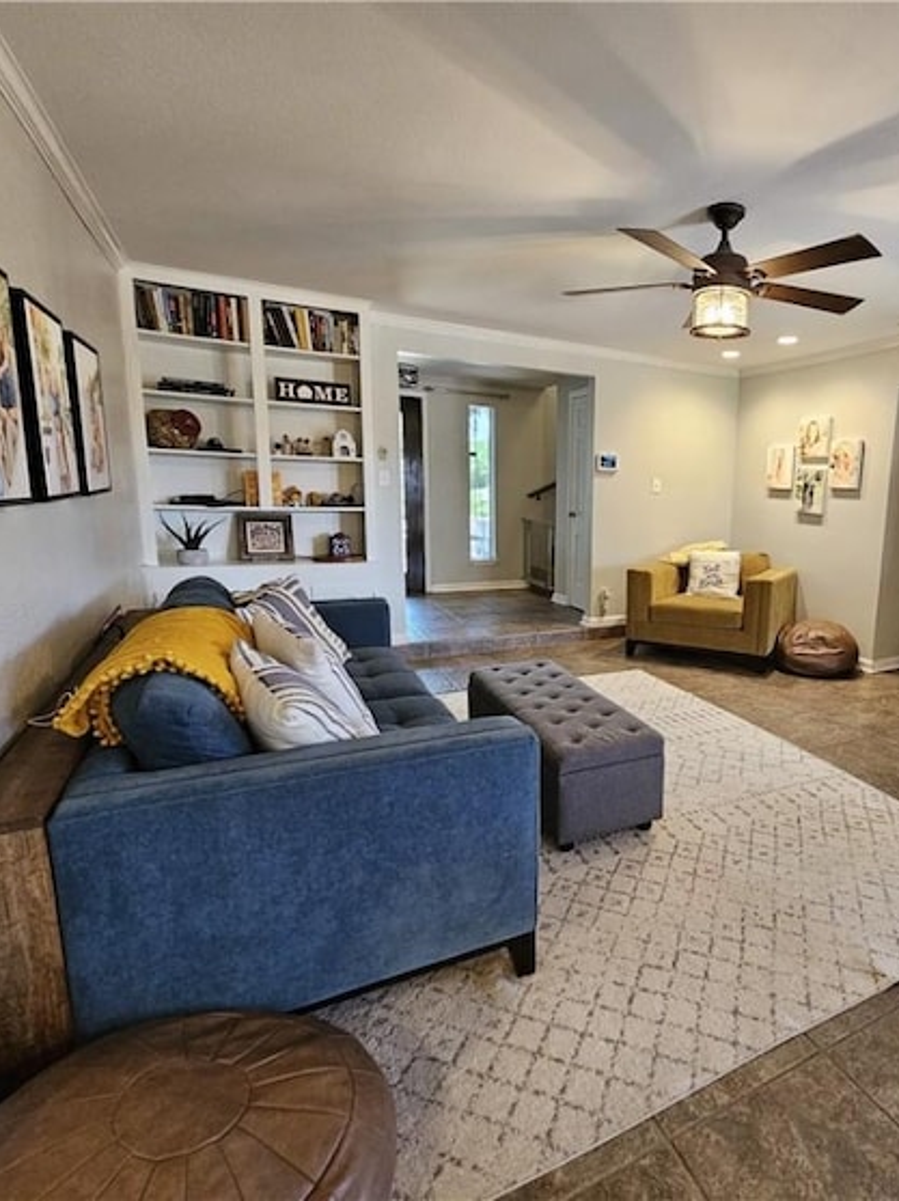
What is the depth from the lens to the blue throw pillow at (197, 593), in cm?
242.3
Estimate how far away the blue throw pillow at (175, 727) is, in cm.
131.9
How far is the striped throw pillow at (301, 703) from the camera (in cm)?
149.4
